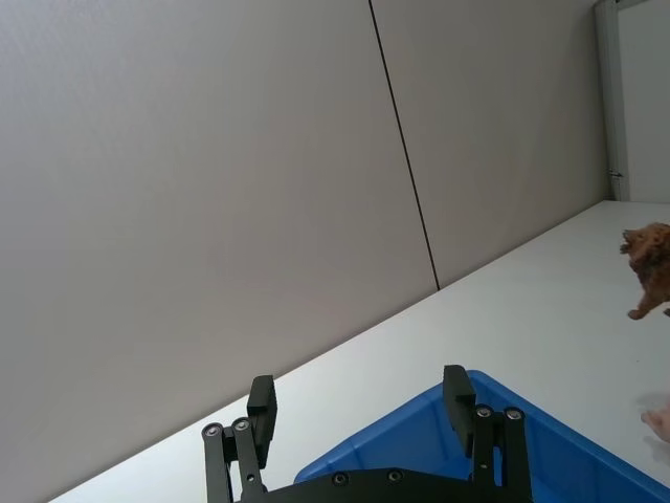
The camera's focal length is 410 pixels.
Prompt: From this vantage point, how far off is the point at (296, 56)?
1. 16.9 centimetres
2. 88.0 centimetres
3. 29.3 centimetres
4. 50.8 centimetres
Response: 4.

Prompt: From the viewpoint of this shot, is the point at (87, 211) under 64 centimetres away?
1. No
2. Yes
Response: 2.

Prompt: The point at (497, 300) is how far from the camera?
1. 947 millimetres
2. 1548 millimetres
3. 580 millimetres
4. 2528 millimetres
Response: 3.

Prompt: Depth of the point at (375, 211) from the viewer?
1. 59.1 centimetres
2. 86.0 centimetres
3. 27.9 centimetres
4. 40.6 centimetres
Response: 1.

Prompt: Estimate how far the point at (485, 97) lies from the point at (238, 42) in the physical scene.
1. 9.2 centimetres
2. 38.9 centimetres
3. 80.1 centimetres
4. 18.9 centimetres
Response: 2.

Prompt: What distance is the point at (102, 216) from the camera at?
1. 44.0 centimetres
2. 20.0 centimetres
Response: 1.

